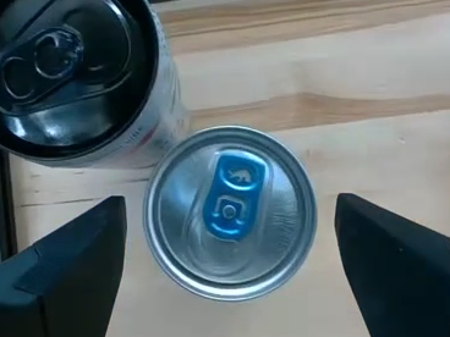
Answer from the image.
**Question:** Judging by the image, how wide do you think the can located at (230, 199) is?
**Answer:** 5.5 cm

